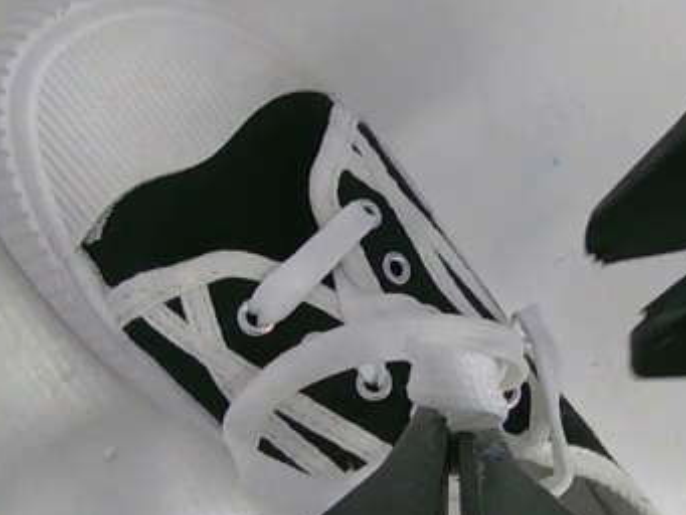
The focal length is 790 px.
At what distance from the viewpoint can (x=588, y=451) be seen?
200 mm

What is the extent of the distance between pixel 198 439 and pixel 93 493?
30 millimetres

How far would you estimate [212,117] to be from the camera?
19.7cm

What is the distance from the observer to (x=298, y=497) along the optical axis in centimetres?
17.9

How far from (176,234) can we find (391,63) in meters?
0.114

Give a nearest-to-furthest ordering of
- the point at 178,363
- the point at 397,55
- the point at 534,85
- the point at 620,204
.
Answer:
1. the point at 620,204
2. the point at 178,363
3. the point at 397,55
4. the point at 534,85

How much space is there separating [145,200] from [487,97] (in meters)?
0.144

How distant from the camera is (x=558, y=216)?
0.293 meters

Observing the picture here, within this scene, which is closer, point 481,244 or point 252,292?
point 252,292

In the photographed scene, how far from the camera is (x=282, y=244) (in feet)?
0.634

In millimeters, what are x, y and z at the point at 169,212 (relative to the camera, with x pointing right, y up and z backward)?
(-38, 10, -187)

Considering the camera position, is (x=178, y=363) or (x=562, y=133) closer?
(x=178, y=363)

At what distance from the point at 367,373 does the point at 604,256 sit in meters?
0.060

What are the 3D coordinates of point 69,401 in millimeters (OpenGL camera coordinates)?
(-69, -37, -210)

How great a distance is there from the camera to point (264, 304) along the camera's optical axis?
18.2cm

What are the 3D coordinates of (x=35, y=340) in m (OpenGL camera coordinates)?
(-0.076, -0.021, -0.209)

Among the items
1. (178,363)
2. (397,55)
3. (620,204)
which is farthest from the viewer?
(397,55)

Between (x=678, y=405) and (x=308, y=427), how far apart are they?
7.89 inches

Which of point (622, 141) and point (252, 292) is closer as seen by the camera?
point (252, 292)

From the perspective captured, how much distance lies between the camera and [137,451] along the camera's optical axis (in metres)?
0.216

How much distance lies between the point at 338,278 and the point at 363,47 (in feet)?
0.336

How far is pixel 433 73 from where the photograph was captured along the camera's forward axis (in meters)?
0.275

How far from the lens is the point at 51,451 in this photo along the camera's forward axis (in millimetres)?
207
